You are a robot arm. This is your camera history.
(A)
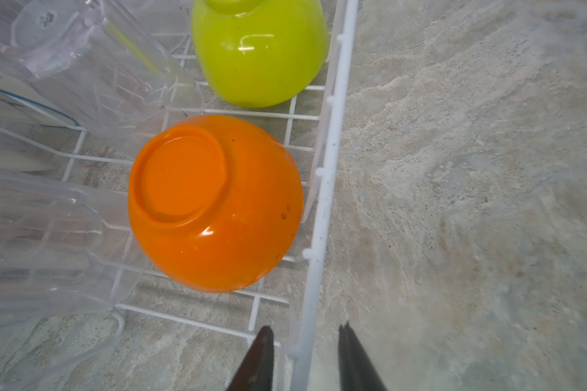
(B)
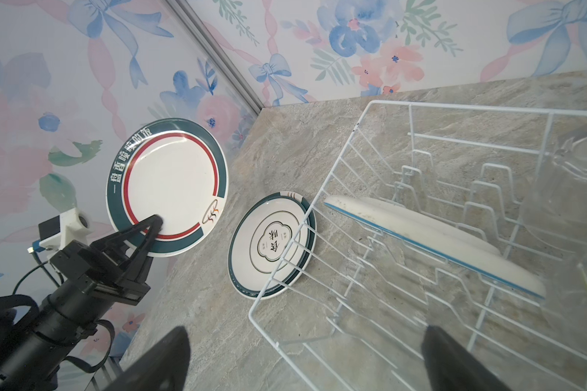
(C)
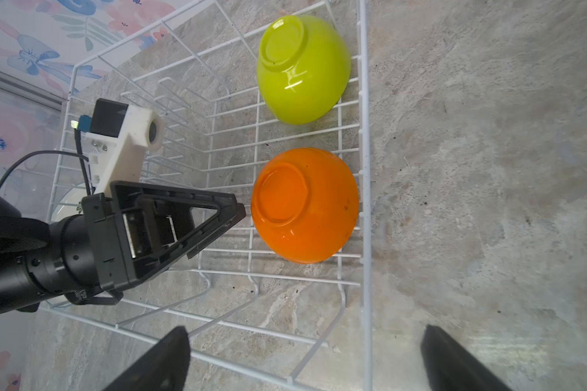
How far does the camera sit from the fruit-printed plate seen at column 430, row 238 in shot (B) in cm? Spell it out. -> Sixteen centimetres
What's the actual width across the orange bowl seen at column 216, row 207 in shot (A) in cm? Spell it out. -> Ten centimetres
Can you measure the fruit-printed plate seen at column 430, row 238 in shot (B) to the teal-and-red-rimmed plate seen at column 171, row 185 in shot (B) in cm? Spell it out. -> Thirty-five centimetres
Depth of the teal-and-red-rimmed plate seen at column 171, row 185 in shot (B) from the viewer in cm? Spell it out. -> Thirty-seven centimetres
